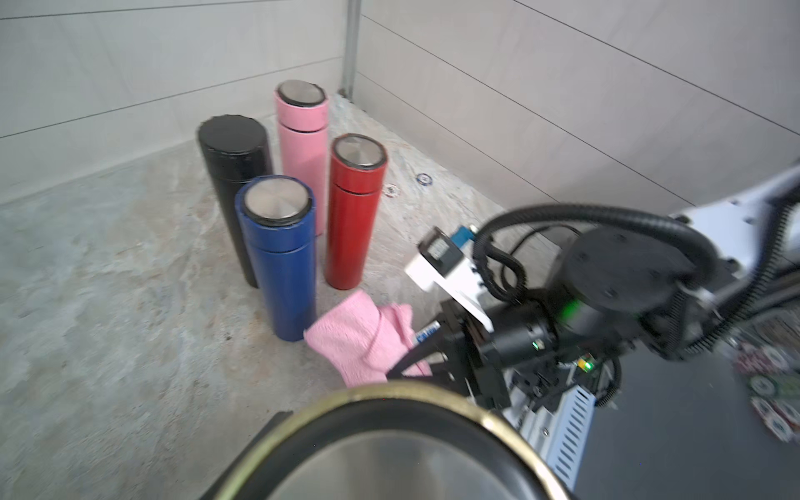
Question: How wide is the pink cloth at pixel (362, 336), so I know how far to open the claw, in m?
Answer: 0.088

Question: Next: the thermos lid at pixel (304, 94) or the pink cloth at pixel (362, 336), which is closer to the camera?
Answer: pink cloth

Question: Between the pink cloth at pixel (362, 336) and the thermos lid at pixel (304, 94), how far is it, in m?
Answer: 0.273

